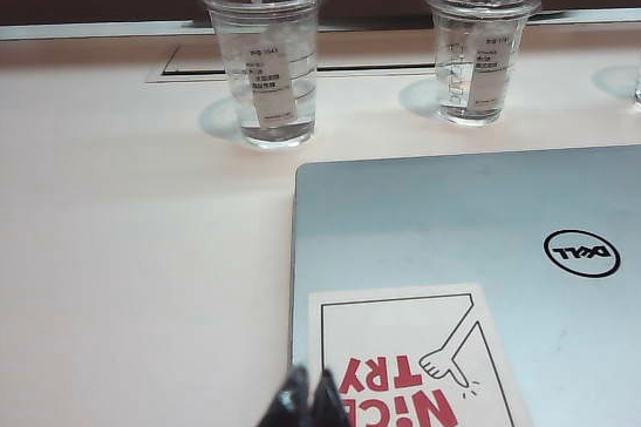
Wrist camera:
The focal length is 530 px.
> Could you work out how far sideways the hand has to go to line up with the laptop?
Right by 14.0 cm
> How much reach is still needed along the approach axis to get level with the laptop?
Around 18.4 cm
